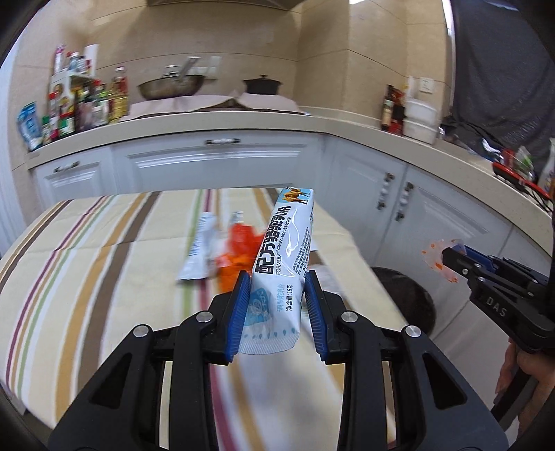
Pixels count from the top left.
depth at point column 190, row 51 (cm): 81.3
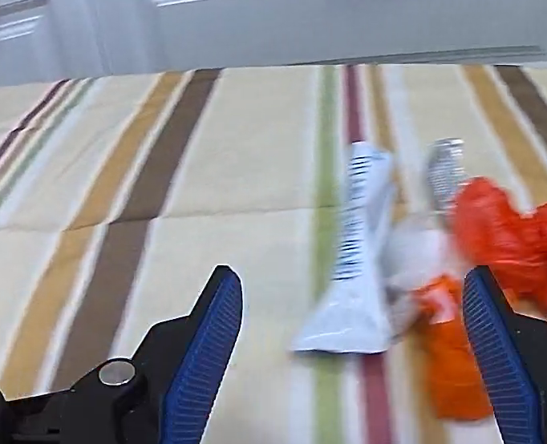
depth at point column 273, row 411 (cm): 19.7
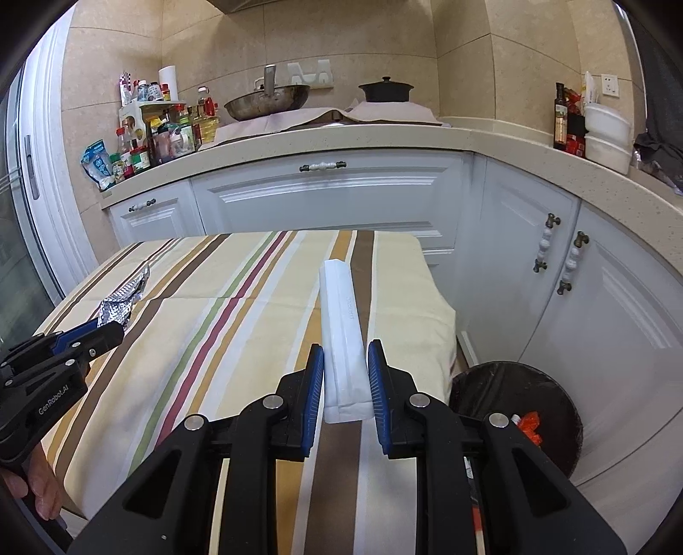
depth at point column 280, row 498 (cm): 12.6
